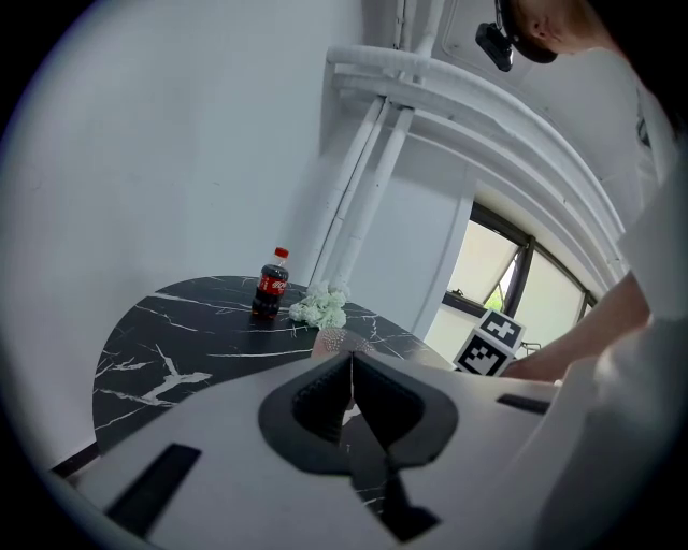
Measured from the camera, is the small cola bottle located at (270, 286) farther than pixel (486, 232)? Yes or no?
No
